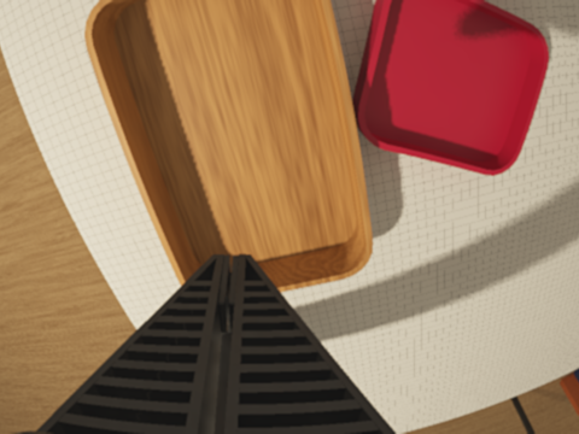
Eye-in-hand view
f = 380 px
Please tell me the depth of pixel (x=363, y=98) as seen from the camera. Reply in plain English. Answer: The depth of pixel (x=363, y=98) is 11.5 inches.
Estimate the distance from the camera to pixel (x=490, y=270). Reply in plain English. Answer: Looking through the camera, pixel (x=490, y=270) is about 16.5 inches away.
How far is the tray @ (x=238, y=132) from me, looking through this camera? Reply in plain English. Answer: The image puts the tray @ (x=238, y=132) at a depth of 12.7 inches.
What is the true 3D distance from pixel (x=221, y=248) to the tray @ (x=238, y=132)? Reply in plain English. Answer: From pixel (x=221, y=248) to the tray @ (x=238, y=132) it is 4.8 inches.
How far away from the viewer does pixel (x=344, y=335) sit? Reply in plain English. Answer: Pixel (x=344, y=335) is at a depth of 17.8 inches.
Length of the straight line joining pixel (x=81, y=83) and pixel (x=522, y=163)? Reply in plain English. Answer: Taking depth into account, pixel (x=81, y=83) and pixel (x=522, y=163) are 17.7 inches apart.
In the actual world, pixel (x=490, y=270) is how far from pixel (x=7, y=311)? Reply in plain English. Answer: The 3D distance between pixel (x=490, y=270) and pixel (x=7, y=311) comes to 87.1 inches.
